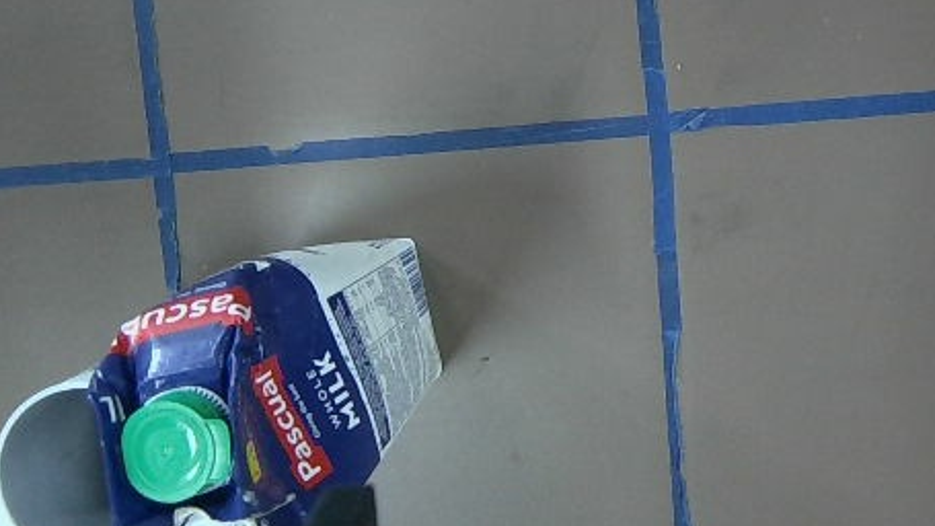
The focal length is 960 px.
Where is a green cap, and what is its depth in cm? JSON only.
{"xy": [179, 434], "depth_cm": 26.8}
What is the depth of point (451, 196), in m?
0.458
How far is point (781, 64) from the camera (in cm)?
44.4
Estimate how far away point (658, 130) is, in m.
0.450
